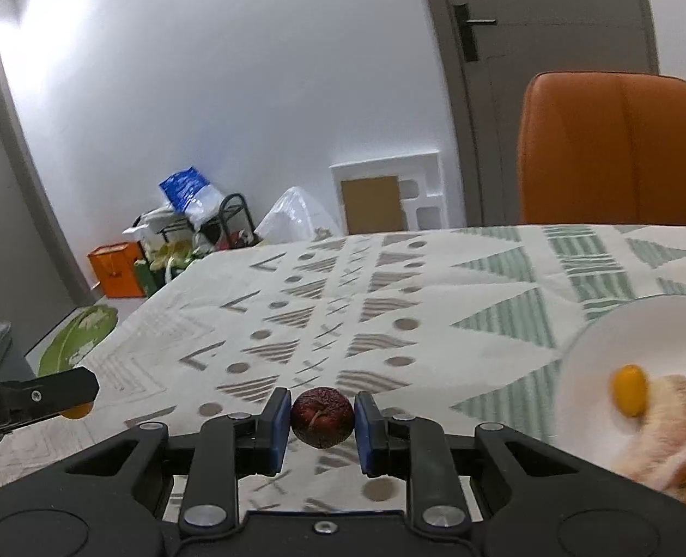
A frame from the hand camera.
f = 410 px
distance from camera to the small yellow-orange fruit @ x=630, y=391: 0.17 m
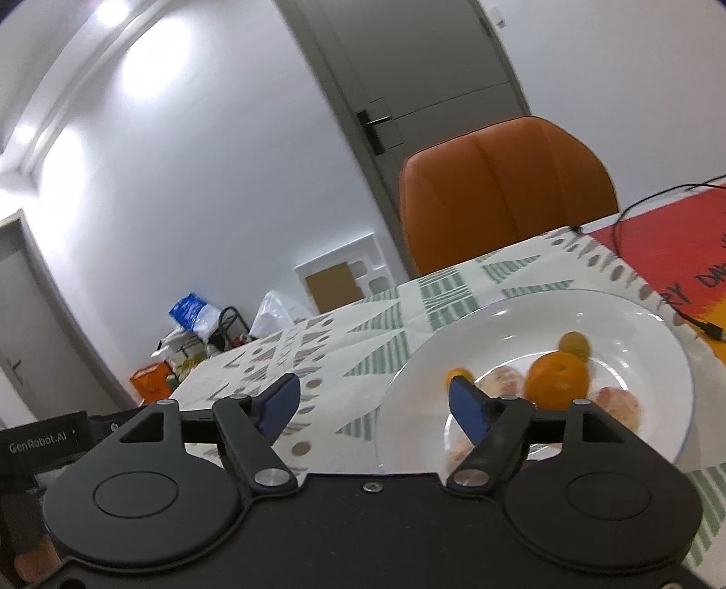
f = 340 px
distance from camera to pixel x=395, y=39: 1.24 m
